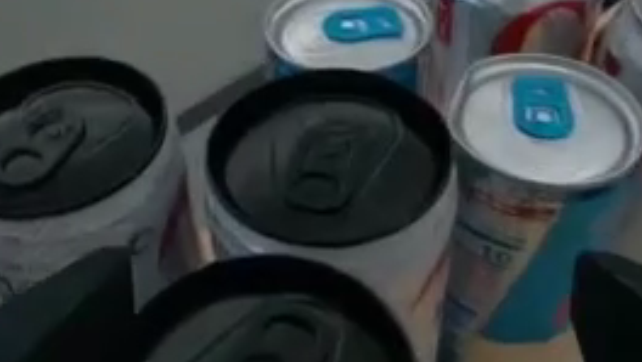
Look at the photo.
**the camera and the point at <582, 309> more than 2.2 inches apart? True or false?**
true

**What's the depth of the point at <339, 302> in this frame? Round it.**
Approximately 6 inches.

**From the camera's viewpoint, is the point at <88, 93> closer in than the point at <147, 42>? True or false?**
true

